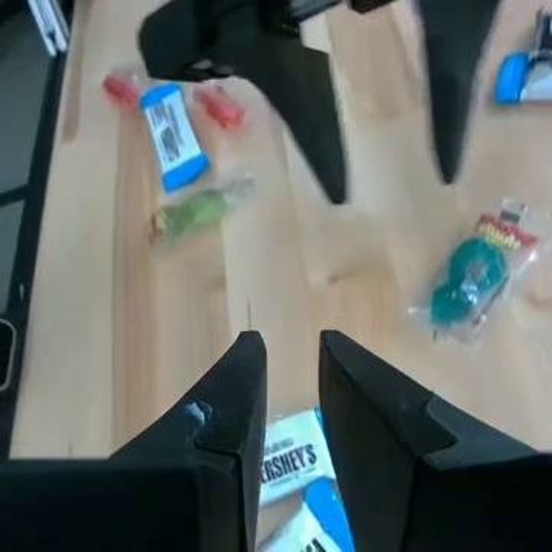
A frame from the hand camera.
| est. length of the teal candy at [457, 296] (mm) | 42 |
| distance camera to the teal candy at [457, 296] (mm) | 223 |
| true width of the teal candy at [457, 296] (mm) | 20 |
